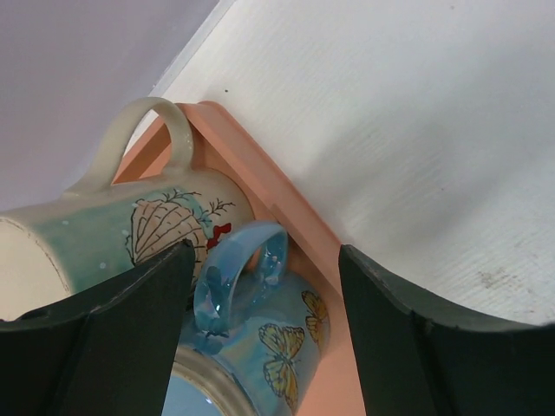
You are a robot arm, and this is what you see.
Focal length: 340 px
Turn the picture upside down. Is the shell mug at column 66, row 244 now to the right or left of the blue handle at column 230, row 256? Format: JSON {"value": "right"}
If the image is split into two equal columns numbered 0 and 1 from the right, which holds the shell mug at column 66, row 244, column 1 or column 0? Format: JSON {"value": "column 1"}
